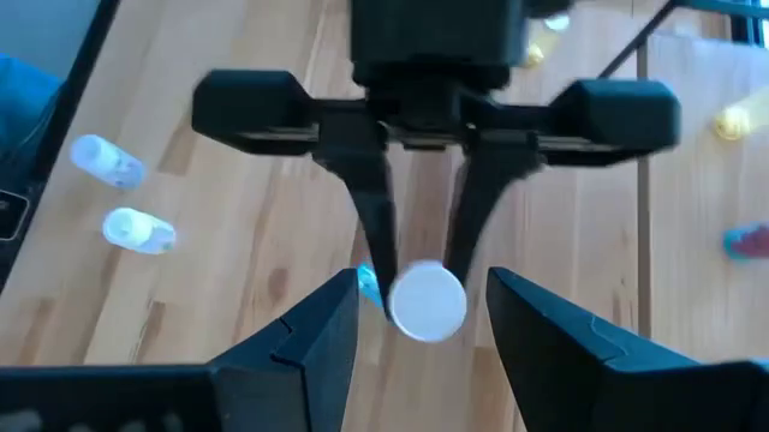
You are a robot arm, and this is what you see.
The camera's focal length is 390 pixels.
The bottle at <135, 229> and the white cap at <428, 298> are 29 centimeters apart.
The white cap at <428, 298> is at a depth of 13 centimeters.
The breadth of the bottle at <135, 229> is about 3 centimeters.
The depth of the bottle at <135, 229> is 32 centimeters.
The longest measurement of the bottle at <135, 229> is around 6 centimeters.
